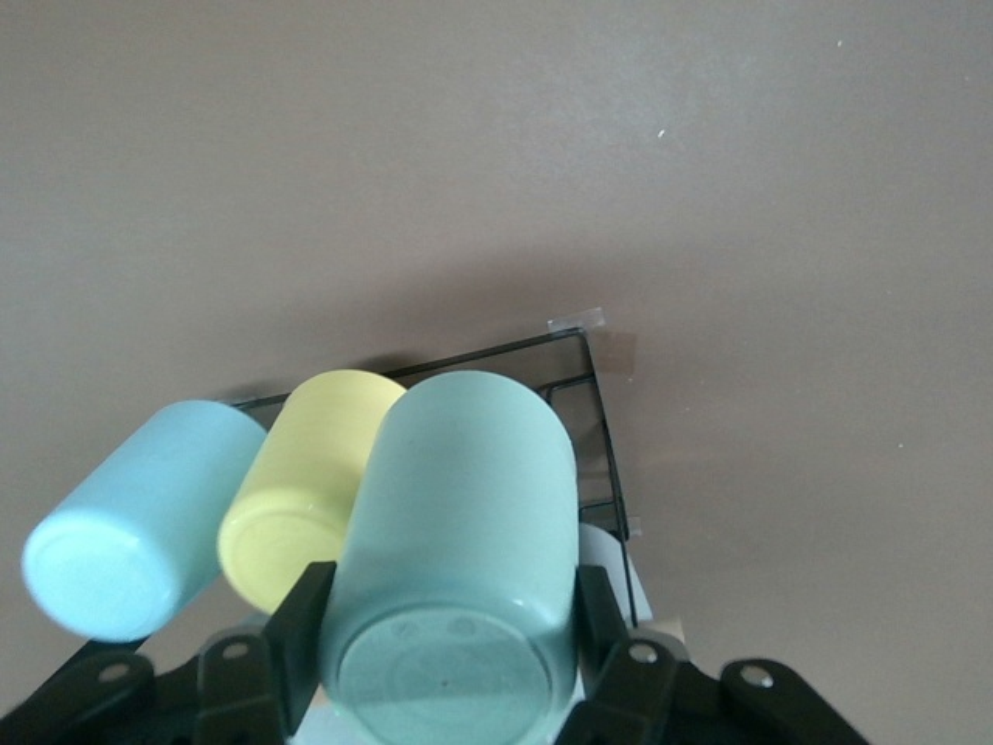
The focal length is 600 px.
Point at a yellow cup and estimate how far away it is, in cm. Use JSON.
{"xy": [284, 523], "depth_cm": 21.1}
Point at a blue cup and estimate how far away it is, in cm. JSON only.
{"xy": [121, 554], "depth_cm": 21.2}
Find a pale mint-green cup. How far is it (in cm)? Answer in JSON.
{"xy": [450, 647], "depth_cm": 11.9}
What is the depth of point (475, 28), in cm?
29.3
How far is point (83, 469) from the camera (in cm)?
38.5
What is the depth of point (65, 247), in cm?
34.3
